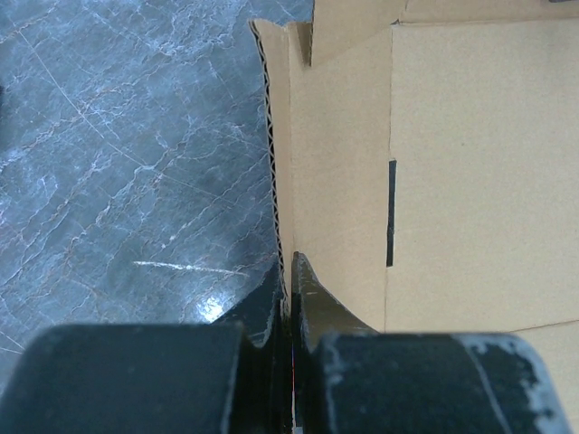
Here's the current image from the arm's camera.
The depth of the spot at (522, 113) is 19.1 cm.
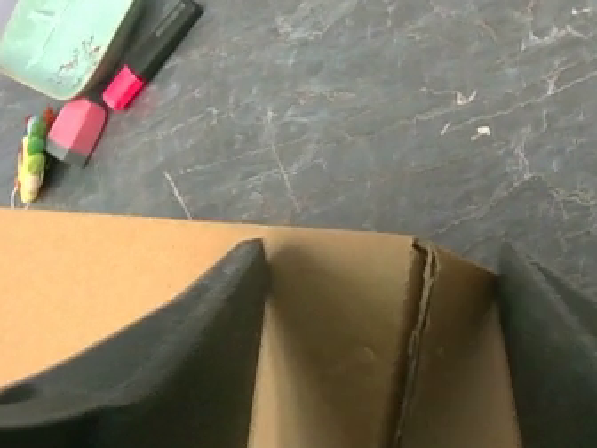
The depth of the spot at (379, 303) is 12.8 cm.
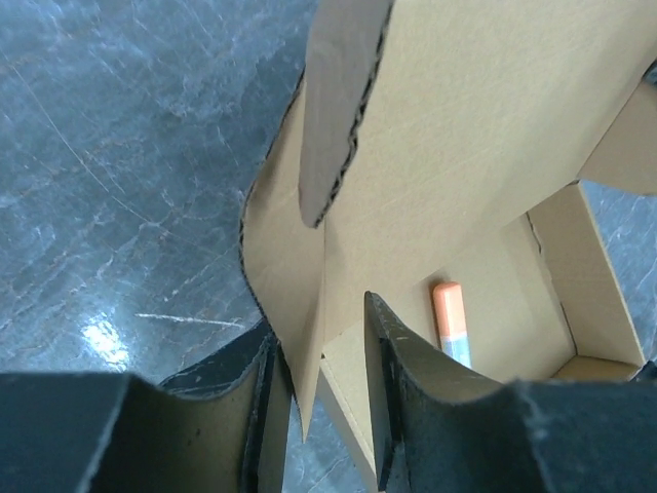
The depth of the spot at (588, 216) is 32.8 cm.
